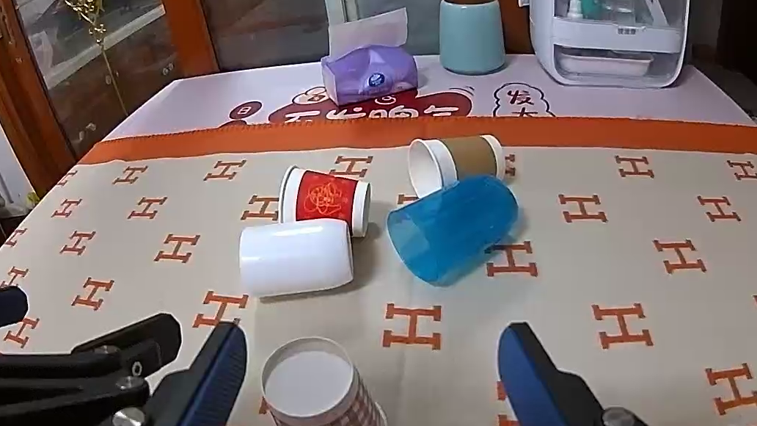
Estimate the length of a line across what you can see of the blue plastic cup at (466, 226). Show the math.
Physical span ≈ 11.3 cm
Endpoints: (400, 256), (516, 204)
Span in the image = √((516 − 400)² + (256 − 204)²) = 127 px
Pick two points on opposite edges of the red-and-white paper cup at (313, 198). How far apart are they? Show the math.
Physical span ≈ 8.3 cm
Endpoints: (280, 192), (368, 210)
Span in the image = √((368 − 280)² + (210 − 192)²) = 90 px
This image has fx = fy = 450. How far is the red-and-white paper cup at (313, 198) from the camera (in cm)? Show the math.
Depth = focal length × physical span / span in the image = 450 × 8.3 / 90 = 41.5 cm
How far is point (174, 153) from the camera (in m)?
0.636
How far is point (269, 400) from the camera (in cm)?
22.3
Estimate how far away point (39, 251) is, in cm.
49.2
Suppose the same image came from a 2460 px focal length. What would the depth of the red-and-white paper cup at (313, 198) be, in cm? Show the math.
Depth = focal length × physical span / span in the image = 2460 × 8.3 / 90 = 226.9 cm
